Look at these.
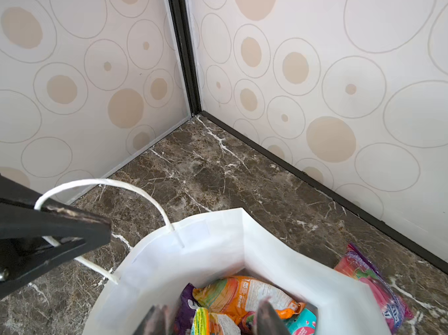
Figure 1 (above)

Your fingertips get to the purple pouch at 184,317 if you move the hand 34 millimeters to the left, 169 millimeters down and 117 millimeters forward.
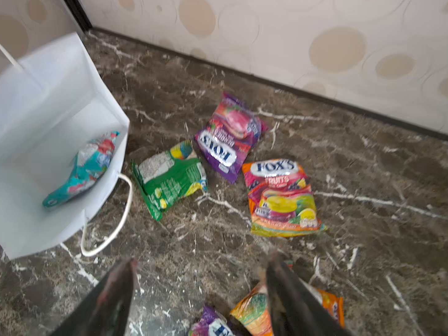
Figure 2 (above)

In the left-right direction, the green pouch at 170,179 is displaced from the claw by 58 millimeters to the left.
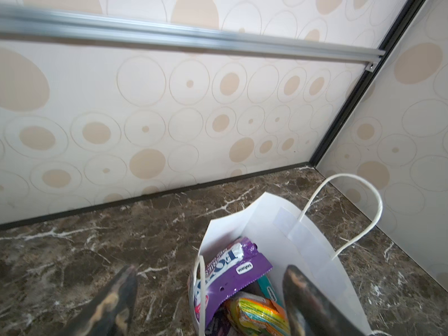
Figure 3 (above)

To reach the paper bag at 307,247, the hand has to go right.
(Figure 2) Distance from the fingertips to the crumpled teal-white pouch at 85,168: 280 millimeters.
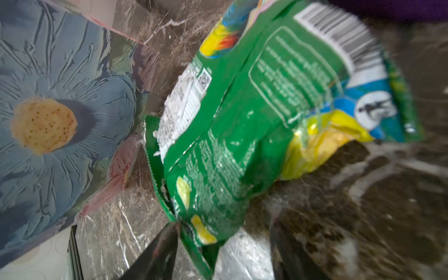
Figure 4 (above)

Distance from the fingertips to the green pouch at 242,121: 66 millimeters.
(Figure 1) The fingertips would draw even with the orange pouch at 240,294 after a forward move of 159 millimeters.
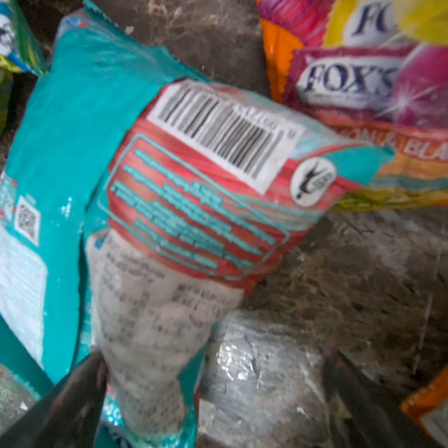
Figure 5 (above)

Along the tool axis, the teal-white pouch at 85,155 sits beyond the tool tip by 9 millimeters.
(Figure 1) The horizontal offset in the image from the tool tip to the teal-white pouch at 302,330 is 106 millimeters to the right.
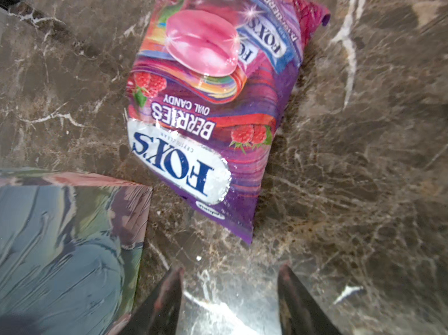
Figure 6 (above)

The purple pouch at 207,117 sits 85 millimeters from the gripper's fingertips.
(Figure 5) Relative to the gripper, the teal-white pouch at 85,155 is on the left.
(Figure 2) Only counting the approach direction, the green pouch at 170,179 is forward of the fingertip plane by 283 millimeters.
